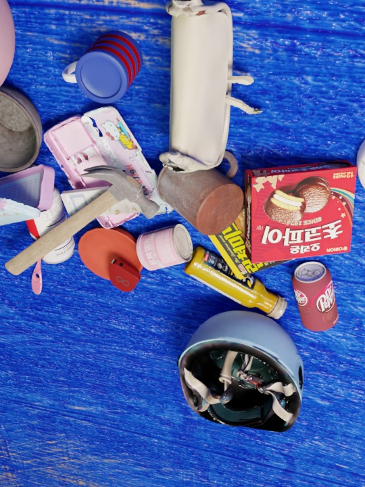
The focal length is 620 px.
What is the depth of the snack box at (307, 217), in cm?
90.7
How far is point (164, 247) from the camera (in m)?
1.024
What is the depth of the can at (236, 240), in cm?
98.6
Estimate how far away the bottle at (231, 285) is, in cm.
107.8
